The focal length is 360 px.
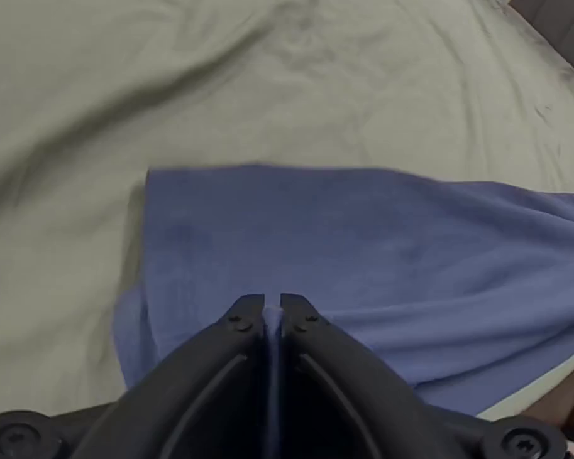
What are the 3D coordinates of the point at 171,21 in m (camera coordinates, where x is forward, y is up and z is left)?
(0.256, 0.174, 0.100)

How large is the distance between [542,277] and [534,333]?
48 millimetres

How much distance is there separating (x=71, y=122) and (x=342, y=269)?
0.174 metres

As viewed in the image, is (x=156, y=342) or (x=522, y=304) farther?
(x=522, y=304)

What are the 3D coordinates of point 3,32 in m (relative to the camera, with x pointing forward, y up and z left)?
(0.186, 0.137, 0.221)

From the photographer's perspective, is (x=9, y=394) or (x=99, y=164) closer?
(x=9, y=394)

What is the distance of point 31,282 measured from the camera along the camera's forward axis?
13.8 cm

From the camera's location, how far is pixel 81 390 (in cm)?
12.8

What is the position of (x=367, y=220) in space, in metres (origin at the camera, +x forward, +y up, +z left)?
(0.194, 0.004, -0.044)

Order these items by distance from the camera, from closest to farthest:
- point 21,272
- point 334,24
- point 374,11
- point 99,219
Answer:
point 21,272
point 99,219
point 334,24
point 374,11

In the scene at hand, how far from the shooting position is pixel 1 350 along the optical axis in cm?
11.9

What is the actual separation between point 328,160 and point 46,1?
279mm

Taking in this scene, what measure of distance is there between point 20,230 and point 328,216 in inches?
6.18

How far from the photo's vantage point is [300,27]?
0.323 meters

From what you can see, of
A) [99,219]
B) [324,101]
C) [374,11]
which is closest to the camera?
[99,219]

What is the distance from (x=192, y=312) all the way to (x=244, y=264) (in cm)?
3.2

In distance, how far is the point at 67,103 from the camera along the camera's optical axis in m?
0.183

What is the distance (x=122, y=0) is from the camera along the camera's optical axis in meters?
0.250

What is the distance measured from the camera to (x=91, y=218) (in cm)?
16.4

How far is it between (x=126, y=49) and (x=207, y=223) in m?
0.164

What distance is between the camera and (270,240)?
0.552 ft

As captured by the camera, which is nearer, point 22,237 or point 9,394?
point 9,394

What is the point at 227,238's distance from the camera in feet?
0.528
